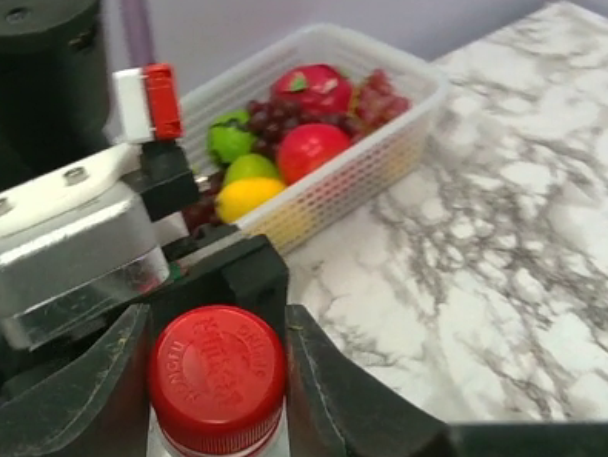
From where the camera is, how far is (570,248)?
573 millimetres

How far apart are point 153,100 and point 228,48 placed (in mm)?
653

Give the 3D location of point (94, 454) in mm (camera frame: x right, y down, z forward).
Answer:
(-29, 31, 81)

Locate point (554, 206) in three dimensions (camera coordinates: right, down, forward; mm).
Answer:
(243, -21, 612)

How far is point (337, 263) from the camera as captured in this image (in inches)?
24.82

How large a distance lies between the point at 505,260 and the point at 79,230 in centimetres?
50.8

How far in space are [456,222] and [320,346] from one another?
1.775 ft

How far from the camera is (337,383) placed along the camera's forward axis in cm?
9.4

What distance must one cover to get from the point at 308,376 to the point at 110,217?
0.209 ft

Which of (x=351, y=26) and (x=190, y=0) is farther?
(x=351, y=26)

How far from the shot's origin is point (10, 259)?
0.414 ft

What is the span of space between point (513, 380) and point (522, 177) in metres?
0.240

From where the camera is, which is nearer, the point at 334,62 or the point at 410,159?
the point at 410,159

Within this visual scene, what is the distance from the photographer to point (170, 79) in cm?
14.6

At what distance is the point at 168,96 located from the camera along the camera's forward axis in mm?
146

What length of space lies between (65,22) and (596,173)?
0.578m

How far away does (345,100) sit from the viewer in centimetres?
70.3

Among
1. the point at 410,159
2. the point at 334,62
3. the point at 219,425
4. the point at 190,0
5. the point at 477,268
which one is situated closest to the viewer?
the point at 219,425

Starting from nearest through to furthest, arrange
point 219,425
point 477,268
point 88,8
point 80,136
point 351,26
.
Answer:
1. point 219,425
2. point 88,8
3. point 80,136
4. point 477,268
5. point 351,26

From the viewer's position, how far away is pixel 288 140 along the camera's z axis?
0.622 m

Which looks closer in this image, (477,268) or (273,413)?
(273,413)

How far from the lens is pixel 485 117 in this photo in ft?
2.406

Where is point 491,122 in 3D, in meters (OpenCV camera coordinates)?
(0.216, -0.123, 0.726)
